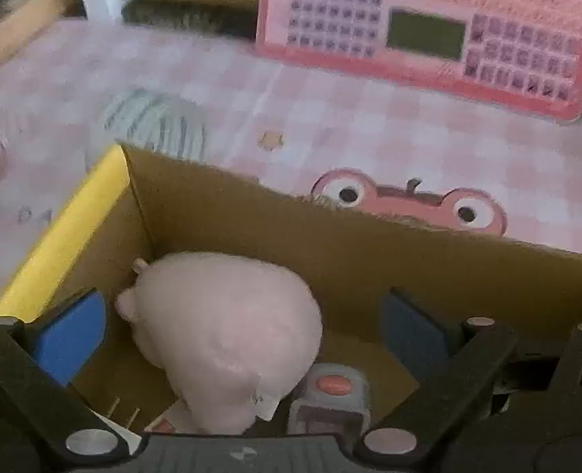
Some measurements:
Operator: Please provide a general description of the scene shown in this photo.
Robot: A gripper is positioned over an open cardboard box that holds a plush toy and several other items. The box stands on a surface with a pale pink and white checkered pattern. Other objects, including a pink panel with rows of small squares, are visible beyond the box.
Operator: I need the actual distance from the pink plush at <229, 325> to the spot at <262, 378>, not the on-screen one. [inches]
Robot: ~1 in.
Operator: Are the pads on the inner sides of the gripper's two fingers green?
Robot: No, they are blue.
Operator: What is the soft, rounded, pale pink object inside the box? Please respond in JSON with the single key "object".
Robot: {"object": "plush toy"}
